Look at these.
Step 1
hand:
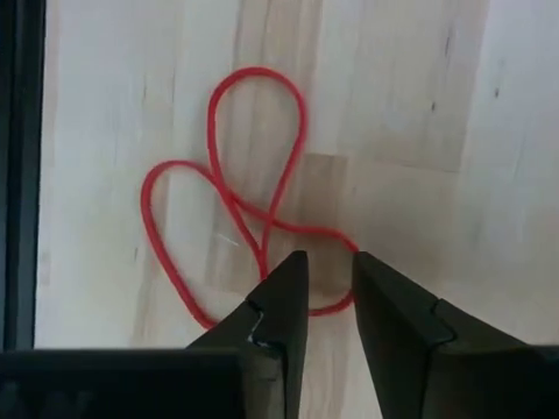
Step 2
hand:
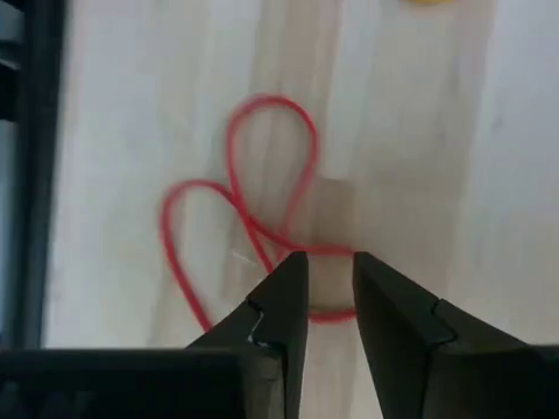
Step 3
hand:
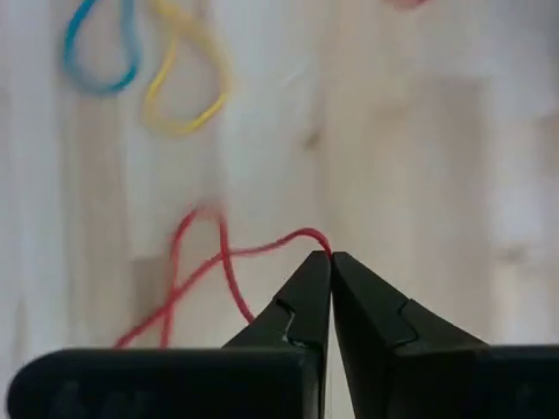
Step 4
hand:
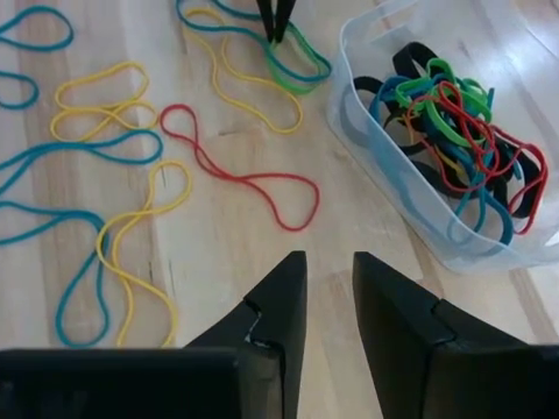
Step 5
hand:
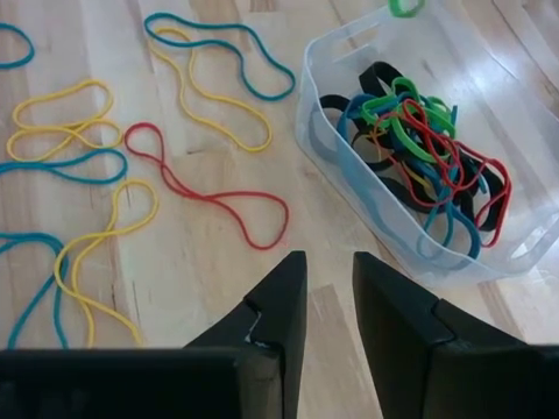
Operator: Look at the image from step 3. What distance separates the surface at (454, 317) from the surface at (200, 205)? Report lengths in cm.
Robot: Estimated: 13.7 cm.
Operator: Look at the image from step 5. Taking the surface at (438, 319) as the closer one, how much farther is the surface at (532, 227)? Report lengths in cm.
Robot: The surface at (532, 227) is 25.0 cm farther back.
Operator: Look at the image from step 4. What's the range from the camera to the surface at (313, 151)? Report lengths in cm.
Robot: Somewhere near 29.8 cm.
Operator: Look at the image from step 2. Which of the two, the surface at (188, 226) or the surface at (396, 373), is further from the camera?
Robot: The surface at (188, 226) lies farther out.
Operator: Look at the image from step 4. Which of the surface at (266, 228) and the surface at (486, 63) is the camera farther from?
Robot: The surface at (486, 63) is farther.
